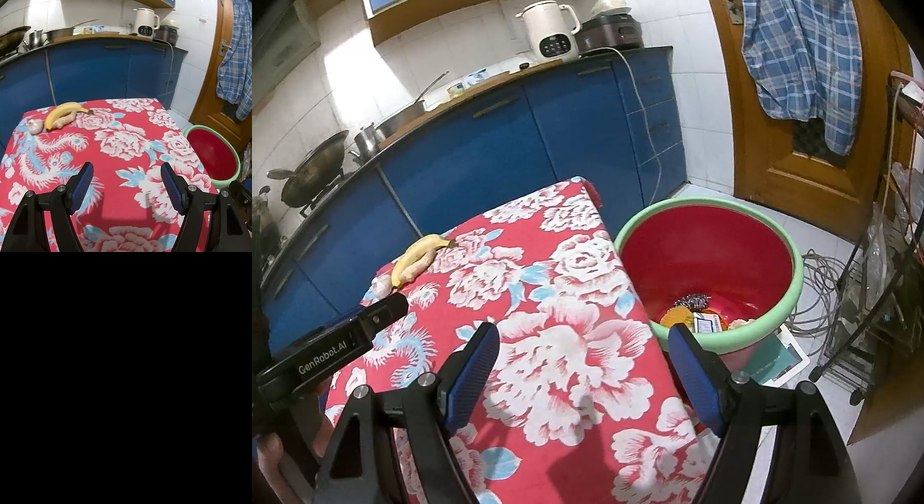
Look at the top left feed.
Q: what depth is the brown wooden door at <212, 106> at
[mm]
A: The brown wooden door at <212, 106> sits about 991 millimeters away.
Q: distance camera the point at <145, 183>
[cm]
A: 21.2 centimeters, roughly.
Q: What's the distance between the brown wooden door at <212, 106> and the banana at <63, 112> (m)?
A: Approximately 1.278 meters.
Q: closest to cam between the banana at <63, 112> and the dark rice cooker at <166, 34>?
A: The closer one is the banana.
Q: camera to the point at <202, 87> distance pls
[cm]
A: The camera is 100.5 centimeters from the point at <202, 87>.
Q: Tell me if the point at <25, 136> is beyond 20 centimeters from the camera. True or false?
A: True.
